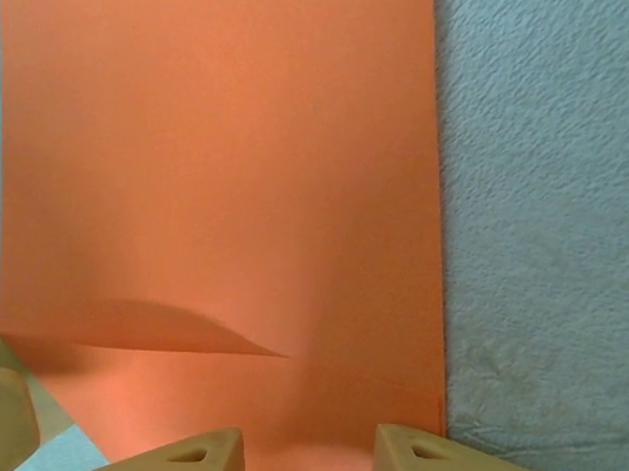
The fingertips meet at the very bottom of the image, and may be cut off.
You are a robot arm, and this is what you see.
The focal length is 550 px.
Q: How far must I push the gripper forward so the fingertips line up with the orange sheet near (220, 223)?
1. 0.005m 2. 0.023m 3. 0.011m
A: 2.
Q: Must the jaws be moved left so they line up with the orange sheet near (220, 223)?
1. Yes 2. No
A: 1.
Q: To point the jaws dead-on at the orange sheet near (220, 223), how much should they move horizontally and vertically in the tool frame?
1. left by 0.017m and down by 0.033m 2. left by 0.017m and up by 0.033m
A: 2.
